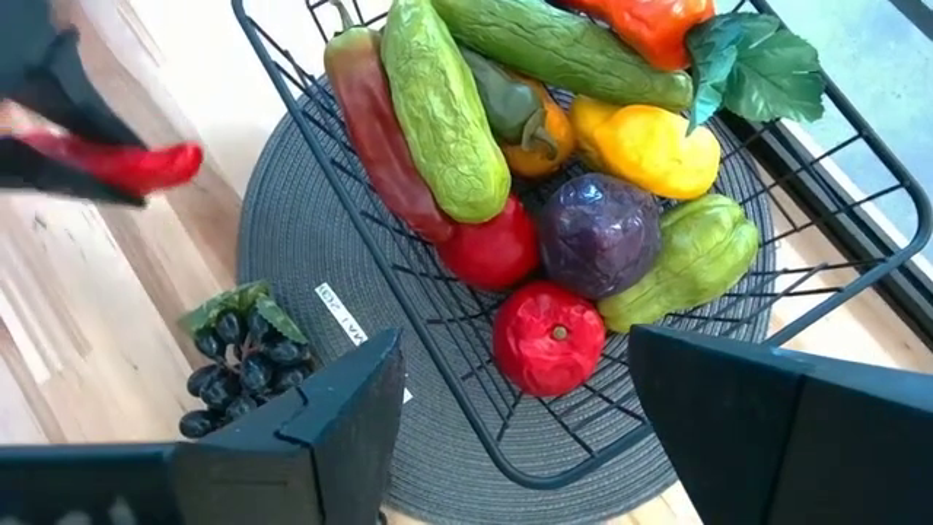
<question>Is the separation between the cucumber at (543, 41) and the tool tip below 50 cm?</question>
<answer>Yes</answer>
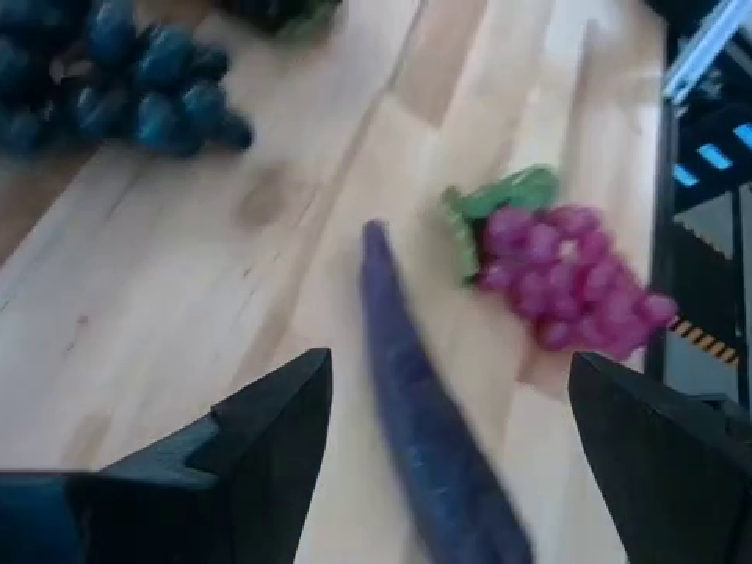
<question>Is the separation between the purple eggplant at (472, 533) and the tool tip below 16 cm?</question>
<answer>Yes</answer>
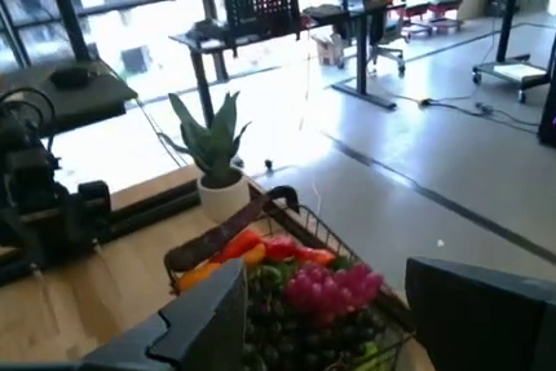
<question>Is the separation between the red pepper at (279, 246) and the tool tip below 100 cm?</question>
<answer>Yes</answer>
